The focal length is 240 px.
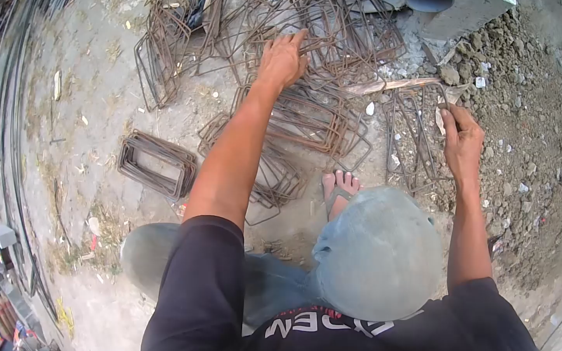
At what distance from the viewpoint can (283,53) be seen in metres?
0.43

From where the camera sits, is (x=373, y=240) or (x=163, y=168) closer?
(x=373, y=240)

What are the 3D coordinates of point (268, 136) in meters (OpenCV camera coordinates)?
(-0.034, -0.102, 0.625)

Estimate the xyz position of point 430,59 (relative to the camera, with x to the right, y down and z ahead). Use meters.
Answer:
(0.397, -0.323, 0.503)

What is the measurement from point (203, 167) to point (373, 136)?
0.44 metres

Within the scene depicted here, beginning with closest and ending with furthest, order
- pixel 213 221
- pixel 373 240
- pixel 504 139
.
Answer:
pixel 373 240
pixel 213 221
pixel 504 139

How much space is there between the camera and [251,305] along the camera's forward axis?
381mm

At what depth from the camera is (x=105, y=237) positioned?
76.1 cm

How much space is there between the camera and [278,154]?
2.053ft

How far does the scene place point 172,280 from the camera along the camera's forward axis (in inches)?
8.40

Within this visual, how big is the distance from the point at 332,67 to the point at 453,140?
34.9cm

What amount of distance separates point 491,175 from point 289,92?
64.4 centimetres

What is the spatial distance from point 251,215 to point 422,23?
67.3 centimetres

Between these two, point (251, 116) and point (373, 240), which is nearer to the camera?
point (373, 240)

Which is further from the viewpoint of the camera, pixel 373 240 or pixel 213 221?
pixel 213 221

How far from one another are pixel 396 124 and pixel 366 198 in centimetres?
43.8

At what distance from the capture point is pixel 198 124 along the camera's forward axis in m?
0.64

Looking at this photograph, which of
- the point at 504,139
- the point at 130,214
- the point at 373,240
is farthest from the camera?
the point at 130,214

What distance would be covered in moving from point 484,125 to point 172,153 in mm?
897

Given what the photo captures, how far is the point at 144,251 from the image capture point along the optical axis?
0.31m

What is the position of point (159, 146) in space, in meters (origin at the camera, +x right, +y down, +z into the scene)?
(-0.348, -0.081, 0.618)

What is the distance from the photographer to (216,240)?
0.25 m

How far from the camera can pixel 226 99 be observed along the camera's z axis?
2.036ft
